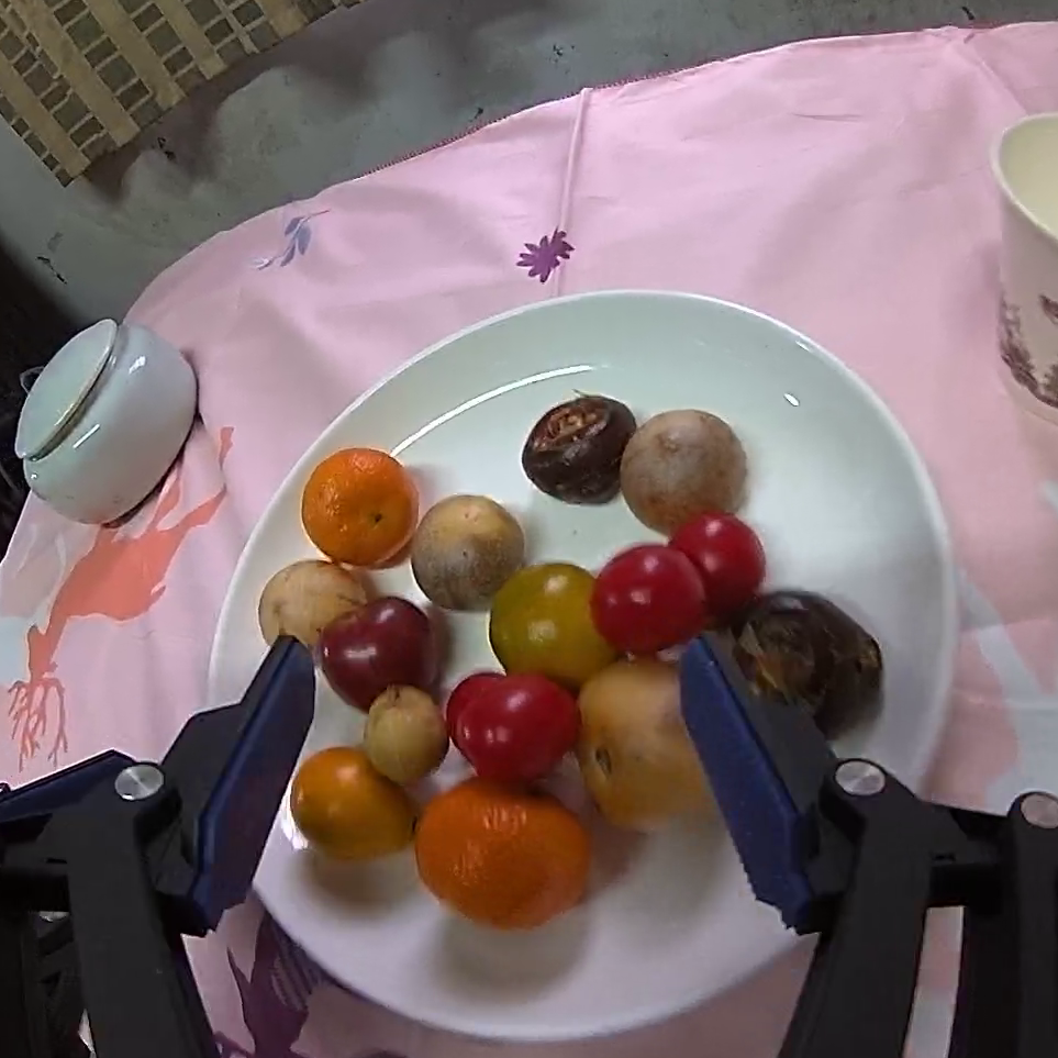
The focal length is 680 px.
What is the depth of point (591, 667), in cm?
18.2
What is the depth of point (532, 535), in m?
0.246
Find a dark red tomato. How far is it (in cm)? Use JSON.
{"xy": [647, 607], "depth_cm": 16.2}
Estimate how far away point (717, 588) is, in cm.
17.9
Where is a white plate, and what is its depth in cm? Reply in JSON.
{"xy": [671, 924], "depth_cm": 15.0}
